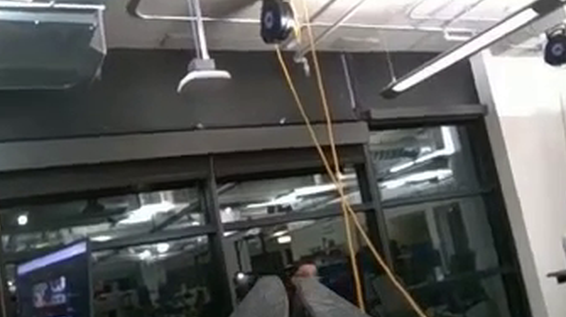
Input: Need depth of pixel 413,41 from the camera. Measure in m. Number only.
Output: 5.17
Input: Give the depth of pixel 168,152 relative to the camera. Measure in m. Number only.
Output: 3.86
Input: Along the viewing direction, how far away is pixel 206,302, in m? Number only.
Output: 3.92
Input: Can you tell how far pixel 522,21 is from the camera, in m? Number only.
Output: 2.98
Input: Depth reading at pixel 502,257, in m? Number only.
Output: 5.52
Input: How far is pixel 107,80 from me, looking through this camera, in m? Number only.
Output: 3.78
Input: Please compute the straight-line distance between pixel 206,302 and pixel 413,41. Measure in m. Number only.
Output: 3.01
